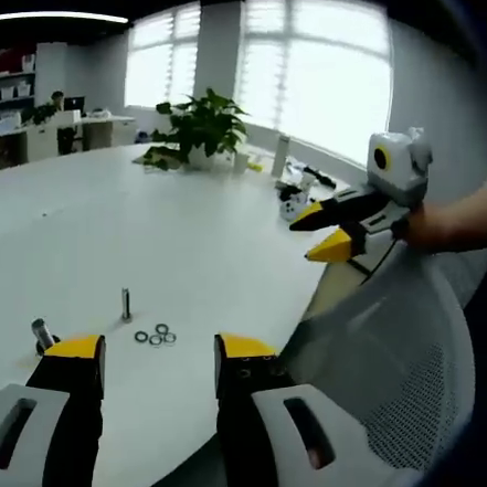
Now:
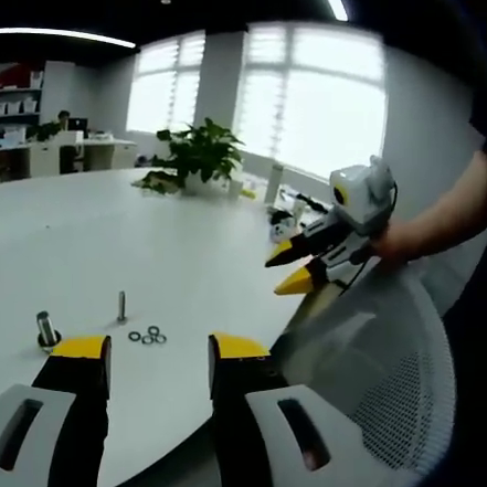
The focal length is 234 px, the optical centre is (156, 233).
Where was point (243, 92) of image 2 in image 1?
[243, 62]
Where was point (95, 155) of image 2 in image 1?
[94, 132]
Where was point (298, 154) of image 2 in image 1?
[303, 124]
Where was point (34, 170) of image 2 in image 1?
[32, 154]
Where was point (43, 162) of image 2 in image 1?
[41, 145]
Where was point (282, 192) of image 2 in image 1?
[288, 165]
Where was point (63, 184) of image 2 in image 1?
[61, 168]
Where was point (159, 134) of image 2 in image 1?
[159, 107]
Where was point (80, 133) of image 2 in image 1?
[76, 112]
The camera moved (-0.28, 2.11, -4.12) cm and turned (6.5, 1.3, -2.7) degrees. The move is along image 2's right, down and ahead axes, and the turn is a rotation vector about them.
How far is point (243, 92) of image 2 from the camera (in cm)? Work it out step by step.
In image 1: (243, 62)
Lens distortion: too large to triangulate
Depth by eye ≈ 222.5 cm
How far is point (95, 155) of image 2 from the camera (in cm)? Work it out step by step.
In image 1: (94, 132)
Lens distortion: too large to triangulate
Depth by eye ≈ 358.8 cm
